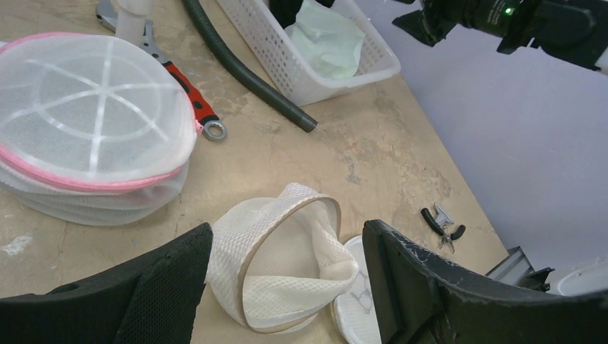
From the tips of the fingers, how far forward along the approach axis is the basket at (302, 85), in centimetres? About 33.3 centimetres.
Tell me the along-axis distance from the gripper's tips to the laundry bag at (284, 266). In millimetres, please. Approx. 93 millimetres.
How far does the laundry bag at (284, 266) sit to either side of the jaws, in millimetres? Should be 23 millimetres to the left.
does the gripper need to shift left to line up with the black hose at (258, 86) Yes.
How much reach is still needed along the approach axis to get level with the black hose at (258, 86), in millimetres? About 350 millimetres.
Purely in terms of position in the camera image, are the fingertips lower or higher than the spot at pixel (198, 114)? In the camera image, the fingertips appear lower than the spot at pixel (198, 114).
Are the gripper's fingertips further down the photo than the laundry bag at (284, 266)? No.
